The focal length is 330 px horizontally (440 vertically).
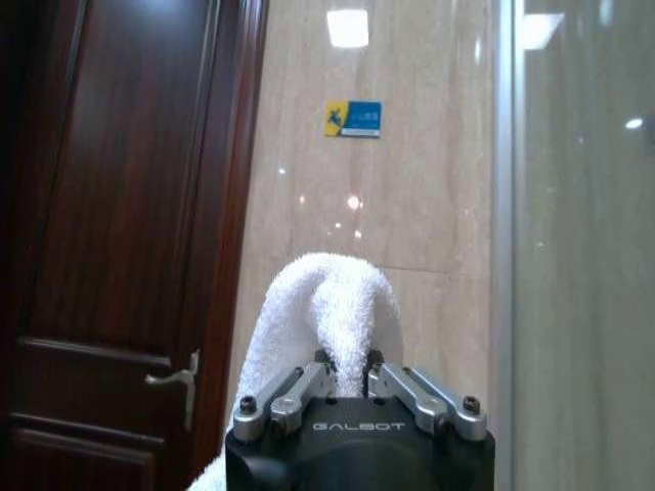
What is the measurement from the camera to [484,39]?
0.720m

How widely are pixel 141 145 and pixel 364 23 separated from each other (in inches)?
25.03

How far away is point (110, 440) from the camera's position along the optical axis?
782 mm

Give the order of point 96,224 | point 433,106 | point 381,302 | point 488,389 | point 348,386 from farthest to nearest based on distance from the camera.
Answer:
point 96,224, point 433,106, point 488,389, point 381,302, point 348,386

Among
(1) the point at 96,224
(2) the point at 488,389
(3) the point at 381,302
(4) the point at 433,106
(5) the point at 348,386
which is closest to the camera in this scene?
(5) the point at 348,386

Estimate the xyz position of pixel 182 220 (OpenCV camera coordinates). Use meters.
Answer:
(-0.386, -0.065, 0.845)

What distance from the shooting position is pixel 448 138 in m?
0.699

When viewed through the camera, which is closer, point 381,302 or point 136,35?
point 381,302

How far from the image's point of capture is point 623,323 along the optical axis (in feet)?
1.968

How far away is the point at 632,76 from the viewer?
2.180 ft

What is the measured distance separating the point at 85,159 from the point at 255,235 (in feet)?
1.893

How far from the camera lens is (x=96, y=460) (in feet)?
2.558

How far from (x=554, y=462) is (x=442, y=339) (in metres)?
0.237

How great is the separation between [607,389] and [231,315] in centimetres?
71.2

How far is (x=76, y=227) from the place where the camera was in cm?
87.6

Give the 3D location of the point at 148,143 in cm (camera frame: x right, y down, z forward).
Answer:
(-50.0, -22.6, 88.9)

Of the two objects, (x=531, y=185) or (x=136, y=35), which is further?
(x=136, y=35)

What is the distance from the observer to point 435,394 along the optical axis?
142 mm

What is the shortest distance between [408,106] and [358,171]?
154mm

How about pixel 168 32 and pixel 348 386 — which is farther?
pixel 168 32

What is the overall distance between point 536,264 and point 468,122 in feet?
0.844

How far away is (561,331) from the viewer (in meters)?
0.607

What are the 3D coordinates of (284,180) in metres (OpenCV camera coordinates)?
(-0.107, -0.121, 0.725)
